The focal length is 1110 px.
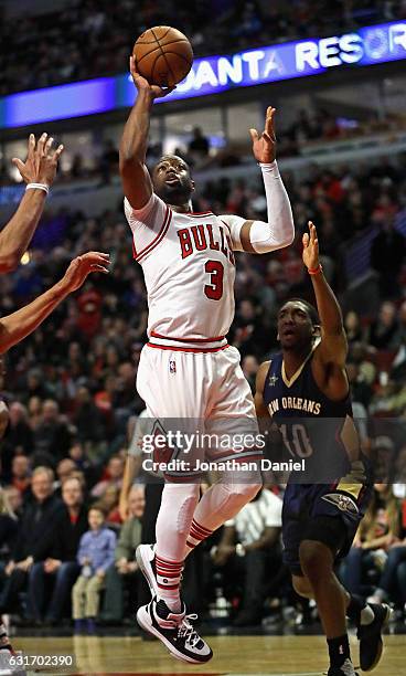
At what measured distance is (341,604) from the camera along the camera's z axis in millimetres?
6016

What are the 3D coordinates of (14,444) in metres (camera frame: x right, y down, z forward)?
(-2.48, 1.40, 14.62)

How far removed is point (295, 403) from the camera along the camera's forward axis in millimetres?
6395

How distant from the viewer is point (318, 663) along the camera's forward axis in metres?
7.18

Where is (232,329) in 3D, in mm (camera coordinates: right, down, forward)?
(390, -110, 14797)

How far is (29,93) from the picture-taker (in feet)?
68.2

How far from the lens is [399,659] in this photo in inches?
288

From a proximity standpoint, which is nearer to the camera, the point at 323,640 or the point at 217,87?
the point at 323,640

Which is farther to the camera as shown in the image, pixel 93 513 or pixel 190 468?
pixel 93 513

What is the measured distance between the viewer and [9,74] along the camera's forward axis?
83.5 ft

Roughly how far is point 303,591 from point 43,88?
15512 millimetres

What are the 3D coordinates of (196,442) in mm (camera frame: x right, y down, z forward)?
(-32, 549, 5844)

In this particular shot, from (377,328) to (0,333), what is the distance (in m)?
9.37

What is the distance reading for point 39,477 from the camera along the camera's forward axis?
11305mm

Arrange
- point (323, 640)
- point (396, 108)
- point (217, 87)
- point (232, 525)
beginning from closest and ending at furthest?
point (323, 640) < point (232, 525) < point (217, 87) < point (396, 108)

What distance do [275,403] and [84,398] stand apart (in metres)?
8.98

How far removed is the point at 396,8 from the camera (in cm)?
1756

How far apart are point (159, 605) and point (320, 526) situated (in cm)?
101

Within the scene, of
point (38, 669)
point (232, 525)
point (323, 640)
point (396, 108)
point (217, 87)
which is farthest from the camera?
point (396, 108)

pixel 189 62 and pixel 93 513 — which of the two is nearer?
pixel 189 62

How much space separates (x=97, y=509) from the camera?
35.3ft

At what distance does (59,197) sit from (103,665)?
17.8 meters

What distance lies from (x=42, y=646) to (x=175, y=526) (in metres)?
3.46
